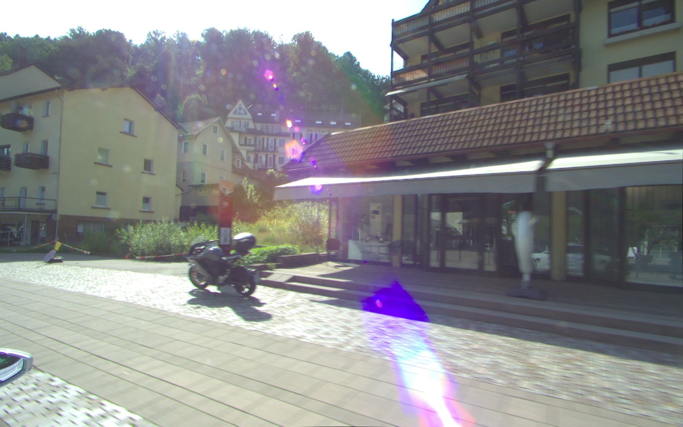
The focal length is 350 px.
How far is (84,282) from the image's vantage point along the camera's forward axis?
906 centimetres

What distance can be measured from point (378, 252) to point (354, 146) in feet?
11.2

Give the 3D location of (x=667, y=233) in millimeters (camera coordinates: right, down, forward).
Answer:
(7006, 275, 7514)

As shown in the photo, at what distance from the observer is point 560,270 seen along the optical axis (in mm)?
8380

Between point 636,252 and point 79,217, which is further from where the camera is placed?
point 79,217

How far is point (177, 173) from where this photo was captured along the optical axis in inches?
1508

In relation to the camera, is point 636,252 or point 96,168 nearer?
point 636,252

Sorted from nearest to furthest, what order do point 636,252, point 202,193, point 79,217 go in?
point 636,252, point 79,217, point 202,193

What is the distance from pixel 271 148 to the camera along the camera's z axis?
65817 millimetres

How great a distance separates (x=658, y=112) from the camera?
6.77m

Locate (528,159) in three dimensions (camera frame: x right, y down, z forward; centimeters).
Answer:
(416, -131, 781)

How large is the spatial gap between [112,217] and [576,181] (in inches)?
1412

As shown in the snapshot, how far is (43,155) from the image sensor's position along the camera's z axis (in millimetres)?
28126

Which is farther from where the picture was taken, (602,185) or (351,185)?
(351,185)

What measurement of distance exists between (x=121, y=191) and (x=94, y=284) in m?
27.9

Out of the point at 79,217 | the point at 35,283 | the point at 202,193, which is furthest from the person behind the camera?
the point at 202,193

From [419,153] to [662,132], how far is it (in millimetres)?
4735

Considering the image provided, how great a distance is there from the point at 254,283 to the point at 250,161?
61.5m

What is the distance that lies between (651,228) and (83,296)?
12.2m

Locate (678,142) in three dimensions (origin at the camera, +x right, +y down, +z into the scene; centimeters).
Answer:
(634, -140, 657)

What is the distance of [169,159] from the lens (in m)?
37.4

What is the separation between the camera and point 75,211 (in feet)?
93.7

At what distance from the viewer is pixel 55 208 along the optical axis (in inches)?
1108
